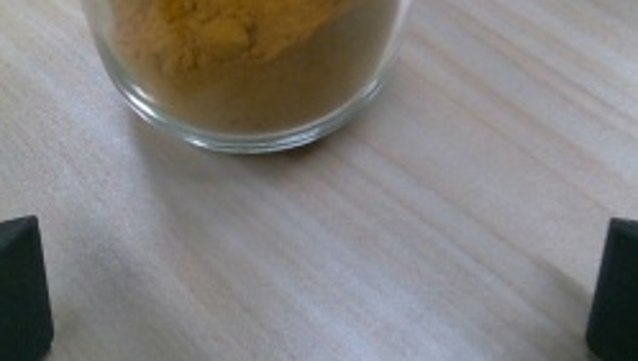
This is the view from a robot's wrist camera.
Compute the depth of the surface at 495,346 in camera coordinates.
12.5 cm
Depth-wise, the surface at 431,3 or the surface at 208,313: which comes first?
The surface at 208,313
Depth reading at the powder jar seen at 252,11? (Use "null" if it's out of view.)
10.5 cm
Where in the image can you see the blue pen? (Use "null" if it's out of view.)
null
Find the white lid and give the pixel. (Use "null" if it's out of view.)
null
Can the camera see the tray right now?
No
